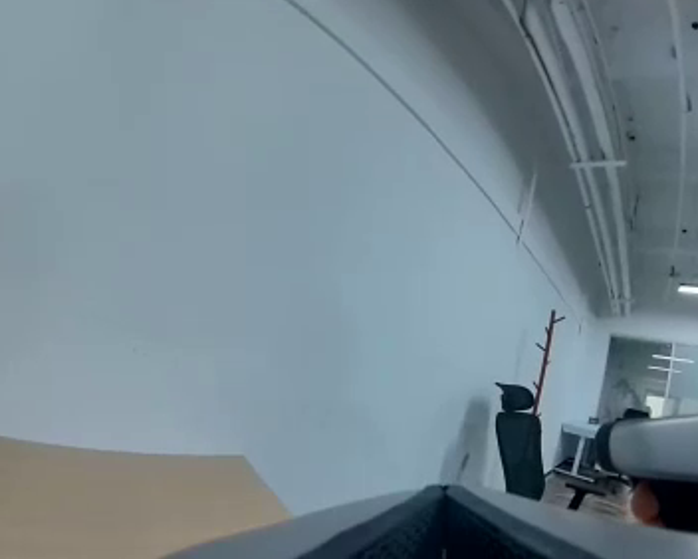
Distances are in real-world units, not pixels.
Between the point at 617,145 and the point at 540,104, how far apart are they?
727 mm

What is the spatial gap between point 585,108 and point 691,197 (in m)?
2.292

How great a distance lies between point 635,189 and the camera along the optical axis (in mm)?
2395

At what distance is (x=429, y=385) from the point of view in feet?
4.140

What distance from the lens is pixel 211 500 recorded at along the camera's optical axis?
1.722ft

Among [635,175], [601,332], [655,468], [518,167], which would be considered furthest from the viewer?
[601,332]

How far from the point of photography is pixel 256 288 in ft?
2.776

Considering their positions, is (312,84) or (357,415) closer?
(312,84)

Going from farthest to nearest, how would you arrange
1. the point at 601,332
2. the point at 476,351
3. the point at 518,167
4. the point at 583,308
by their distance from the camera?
1. the point at 601,332
2. the point at 583,308
3. the point at 518,167
4. the point at 476,351

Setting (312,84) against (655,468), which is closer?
(655,468)

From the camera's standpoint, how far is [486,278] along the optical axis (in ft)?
5.070

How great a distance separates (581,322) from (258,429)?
3.846m

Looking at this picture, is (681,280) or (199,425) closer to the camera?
(199,425)

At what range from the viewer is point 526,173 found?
1.851m

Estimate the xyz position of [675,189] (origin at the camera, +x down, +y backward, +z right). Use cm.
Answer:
(-121.0, -202.2, 333.9)

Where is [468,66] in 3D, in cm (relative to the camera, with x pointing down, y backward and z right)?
(-121.2, -144.4, 57.5)

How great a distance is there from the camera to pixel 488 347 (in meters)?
1.575

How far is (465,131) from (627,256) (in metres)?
2.365

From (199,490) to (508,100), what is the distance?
2.427 m

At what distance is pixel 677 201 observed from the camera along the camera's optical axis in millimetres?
2099

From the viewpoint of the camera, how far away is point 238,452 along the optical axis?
2.553ft

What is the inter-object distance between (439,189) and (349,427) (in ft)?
3.480

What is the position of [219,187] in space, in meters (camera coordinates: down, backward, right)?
(-0.238, -0.785, -0.335)
